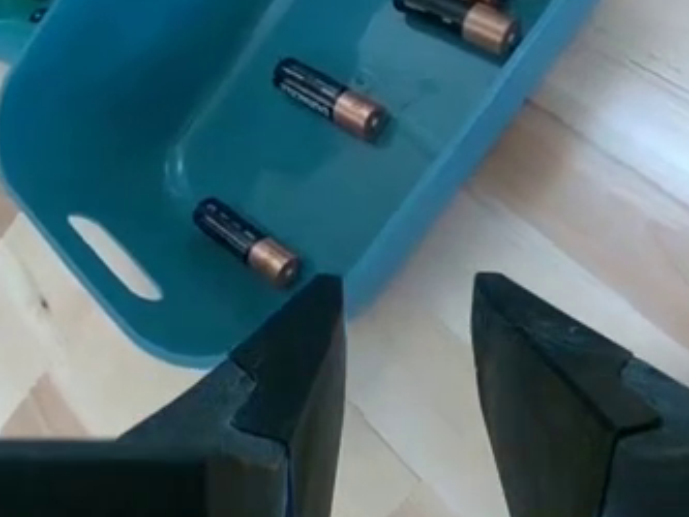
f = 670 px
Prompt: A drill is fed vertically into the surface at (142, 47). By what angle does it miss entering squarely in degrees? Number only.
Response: 83

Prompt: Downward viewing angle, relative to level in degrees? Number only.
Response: 63

